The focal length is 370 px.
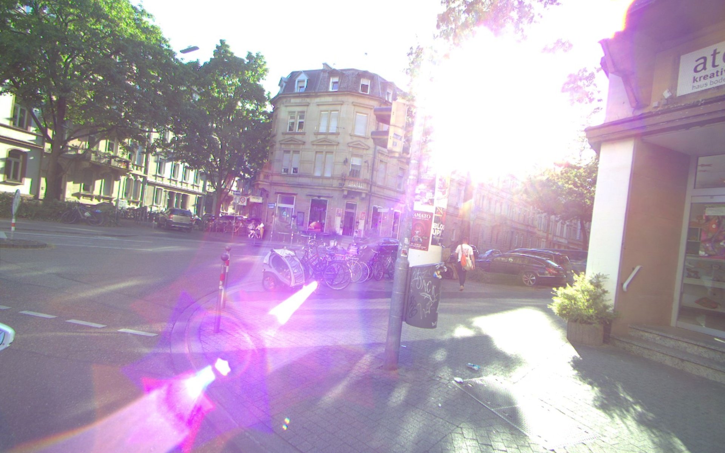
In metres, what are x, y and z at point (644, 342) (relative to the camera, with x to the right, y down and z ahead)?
(4.17, 1.52, 5.54)

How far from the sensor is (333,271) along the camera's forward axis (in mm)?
10598

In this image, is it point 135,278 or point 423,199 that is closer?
point 135,278

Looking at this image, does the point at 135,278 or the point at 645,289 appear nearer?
the point at 645,289

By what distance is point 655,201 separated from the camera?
595 cm

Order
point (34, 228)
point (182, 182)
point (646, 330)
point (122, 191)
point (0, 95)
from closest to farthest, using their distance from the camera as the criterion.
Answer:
point (646, 330) < point (34, 228) < point (0, 95) < point (122, 191) < point (182, 182)

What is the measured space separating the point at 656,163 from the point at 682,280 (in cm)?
194

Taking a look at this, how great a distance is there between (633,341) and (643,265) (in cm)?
119

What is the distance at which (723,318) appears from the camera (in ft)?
28.1

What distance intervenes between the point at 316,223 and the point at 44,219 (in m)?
17.7

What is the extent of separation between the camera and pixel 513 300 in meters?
11.0

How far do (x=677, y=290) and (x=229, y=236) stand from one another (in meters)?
28.4

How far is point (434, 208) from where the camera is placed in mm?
11947

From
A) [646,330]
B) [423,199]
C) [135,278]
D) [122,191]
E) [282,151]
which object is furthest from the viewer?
[122,191]

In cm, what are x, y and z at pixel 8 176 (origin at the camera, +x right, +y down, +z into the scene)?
(-2649, -427, 2773)

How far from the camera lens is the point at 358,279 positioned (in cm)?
1131

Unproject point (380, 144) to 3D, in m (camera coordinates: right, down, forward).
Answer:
(0.19, -1.03, 4.34)

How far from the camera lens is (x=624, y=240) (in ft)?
19.0

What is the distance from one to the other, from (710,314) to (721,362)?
5348mm

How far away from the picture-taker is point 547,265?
1671 centimetres

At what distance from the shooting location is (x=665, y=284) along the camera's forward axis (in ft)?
20.1

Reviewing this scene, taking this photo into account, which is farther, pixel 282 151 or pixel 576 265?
pixel 282 151

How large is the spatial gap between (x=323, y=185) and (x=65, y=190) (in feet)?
72.0
